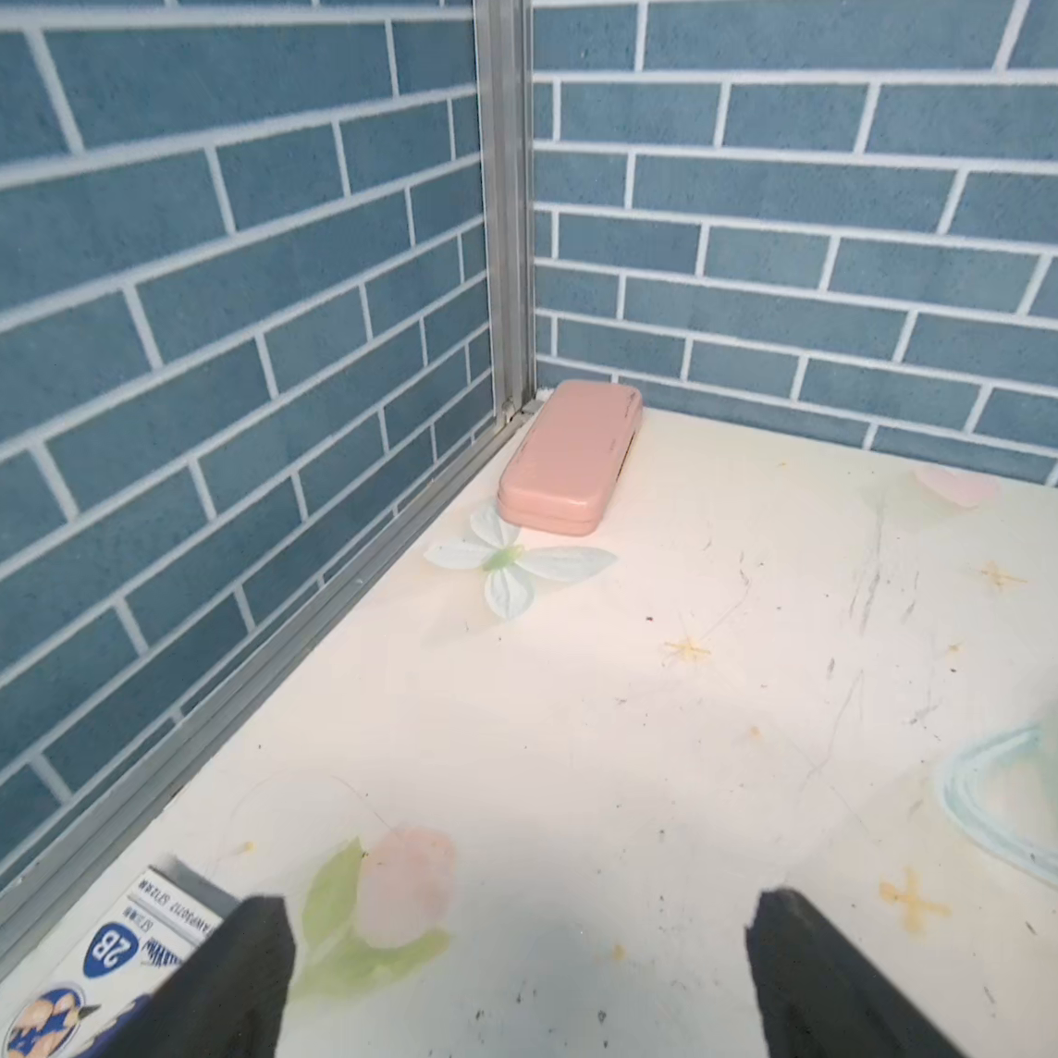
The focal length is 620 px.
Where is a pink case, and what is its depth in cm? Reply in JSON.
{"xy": [559, 479], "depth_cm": 40.4}
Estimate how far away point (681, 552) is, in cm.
38.0
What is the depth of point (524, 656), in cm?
32.0
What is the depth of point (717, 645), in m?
0.323
